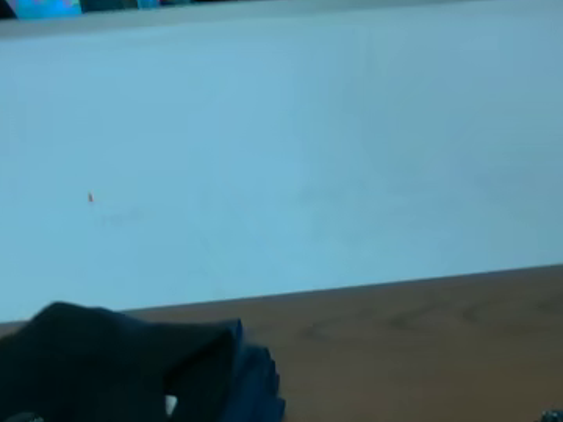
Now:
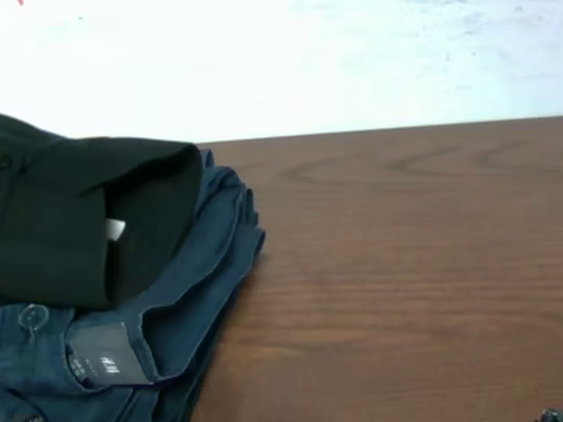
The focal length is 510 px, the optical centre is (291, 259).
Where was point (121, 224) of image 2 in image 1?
[174, 399]
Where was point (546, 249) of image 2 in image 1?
[519, 404]
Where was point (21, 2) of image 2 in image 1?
[90, 200]
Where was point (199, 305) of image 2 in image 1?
out of view
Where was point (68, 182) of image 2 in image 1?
[136, 372]
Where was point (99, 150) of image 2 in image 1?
[158, 341]
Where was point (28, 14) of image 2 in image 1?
[97, 211]
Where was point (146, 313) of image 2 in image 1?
out of view
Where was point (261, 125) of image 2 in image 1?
[281, 285]
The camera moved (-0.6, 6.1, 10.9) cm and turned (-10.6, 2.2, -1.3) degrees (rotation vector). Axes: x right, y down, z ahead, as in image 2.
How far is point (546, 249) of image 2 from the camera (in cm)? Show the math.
In image 1: (519, 404)
Lens distortion: small
Corrected for the turn = (519, 404) rotated by (10.6, -2.2, 1.3) degrees = (486, 309)
Parallax in x = 486 - 546 = -60 px
Pixels from centre = 486 - 291 = 195 px
Depth = (focal length * move right - pixels from centre * move ahead) / parallax = (510 * (-0.6) - 195 * 10.9) / (-60) = (-306 - 2125.5) / (-60) = -2431.5 / (-60) = 40.5 cm
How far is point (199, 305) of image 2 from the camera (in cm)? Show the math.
In image 1: out of view, so can't triangulate
Depth by eye ≈ 29.8 cm
